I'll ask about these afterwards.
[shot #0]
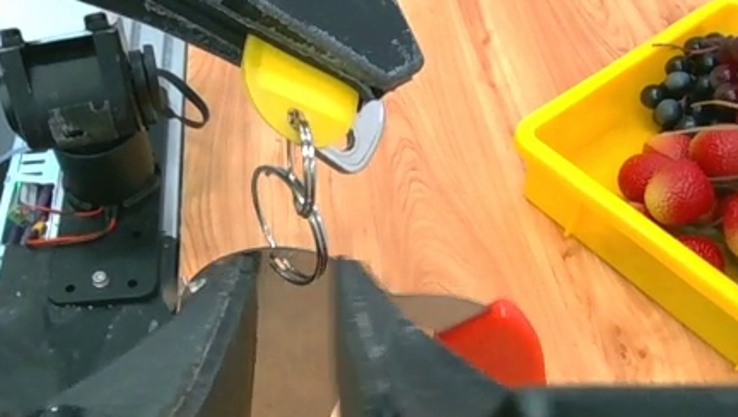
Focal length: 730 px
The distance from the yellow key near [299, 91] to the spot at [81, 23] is 32.0 centimeters.
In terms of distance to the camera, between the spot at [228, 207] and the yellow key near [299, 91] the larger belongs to the spot at [228, 207].
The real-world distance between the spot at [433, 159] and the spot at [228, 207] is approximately 15.6 centimeters.
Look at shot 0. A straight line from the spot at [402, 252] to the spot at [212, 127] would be 18.4 centimeters long.
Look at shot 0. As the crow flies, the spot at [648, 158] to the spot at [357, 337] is 42.9 centimeters.
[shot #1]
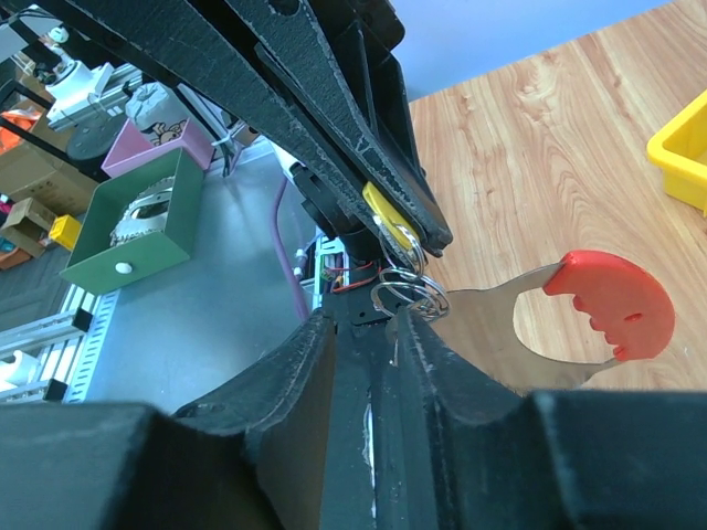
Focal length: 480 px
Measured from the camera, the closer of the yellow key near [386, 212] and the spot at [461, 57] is the yellow key near [386, 212].
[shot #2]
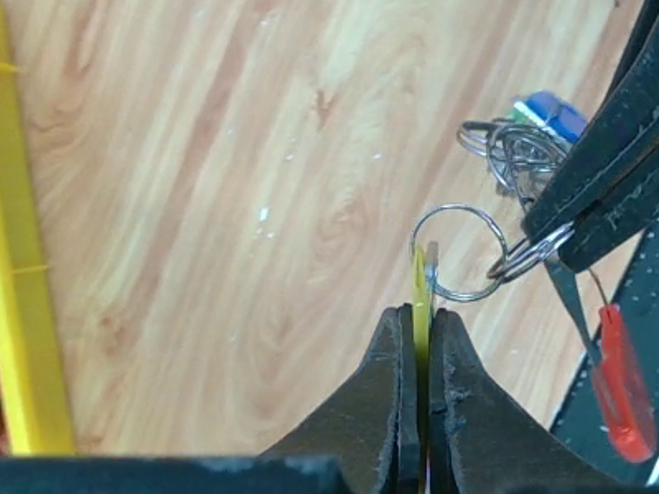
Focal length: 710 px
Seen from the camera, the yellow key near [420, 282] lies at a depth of 13.1 centimeters.
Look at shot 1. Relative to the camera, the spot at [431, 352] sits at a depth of 10.1 centimeters.
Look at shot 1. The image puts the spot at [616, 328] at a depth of 18.0 centimeters.
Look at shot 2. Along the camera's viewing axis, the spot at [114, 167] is 46.9 centimeters out.
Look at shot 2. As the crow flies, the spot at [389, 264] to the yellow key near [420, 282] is 30.0 centimeters.
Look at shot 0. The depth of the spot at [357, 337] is 10.1 centimeters.
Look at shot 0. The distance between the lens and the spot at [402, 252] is 49.8 centimeters.
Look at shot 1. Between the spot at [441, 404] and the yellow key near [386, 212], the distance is 7.0 centimeters.
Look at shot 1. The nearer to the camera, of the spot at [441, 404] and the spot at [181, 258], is the spot at [441, 404].
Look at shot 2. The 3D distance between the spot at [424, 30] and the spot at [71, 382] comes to 31.7 centimeters.
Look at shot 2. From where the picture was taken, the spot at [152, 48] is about 45.7 centimeters away.
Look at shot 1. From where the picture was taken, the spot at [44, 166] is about 257.9 centimeters away.
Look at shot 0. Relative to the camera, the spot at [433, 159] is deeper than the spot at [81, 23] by 16.2 centimeters.
